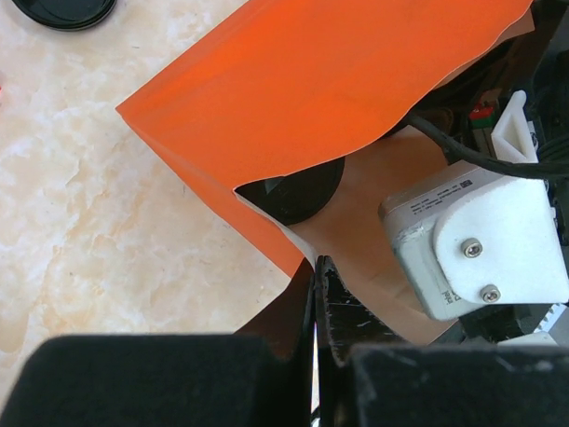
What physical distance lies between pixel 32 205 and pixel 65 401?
39.7cm

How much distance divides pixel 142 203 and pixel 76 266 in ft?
0.25

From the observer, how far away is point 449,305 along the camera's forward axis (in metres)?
0.12

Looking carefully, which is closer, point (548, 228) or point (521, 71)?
point (548, 228)

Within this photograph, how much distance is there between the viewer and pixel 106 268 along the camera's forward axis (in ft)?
1.22

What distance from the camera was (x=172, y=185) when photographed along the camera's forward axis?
384 millimetres

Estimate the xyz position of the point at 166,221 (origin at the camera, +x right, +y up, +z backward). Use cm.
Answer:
(-10.8, -0.7, -38.0)

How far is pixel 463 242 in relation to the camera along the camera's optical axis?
10.8 centimetres

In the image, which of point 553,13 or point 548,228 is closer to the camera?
point 548,228

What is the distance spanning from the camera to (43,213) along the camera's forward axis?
0.37 meters

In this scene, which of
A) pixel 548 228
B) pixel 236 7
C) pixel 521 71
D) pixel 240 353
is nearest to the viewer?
pixel 240 353

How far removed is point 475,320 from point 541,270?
0.03m

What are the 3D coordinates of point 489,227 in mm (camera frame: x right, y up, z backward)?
(56, -4, -106)

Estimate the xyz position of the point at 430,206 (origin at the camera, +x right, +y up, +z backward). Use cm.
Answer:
(4.3, 0.2, -11.4)

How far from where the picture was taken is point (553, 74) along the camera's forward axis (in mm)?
146

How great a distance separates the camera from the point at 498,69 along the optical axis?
0.499ft

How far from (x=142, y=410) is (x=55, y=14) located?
0.44 metres

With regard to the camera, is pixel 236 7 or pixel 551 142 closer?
pixel 551 142

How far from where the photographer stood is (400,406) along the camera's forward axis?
0.03 meters

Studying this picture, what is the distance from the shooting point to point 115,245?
1.226 feet

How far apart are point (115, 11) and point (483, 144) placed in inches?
15.28

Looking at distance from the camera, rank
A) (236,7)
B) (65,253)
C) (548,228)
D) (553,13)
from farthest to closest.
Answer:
(236,7)
(65,253)
(553,13)
(548,228)

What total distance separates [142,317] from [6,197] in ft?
0.52
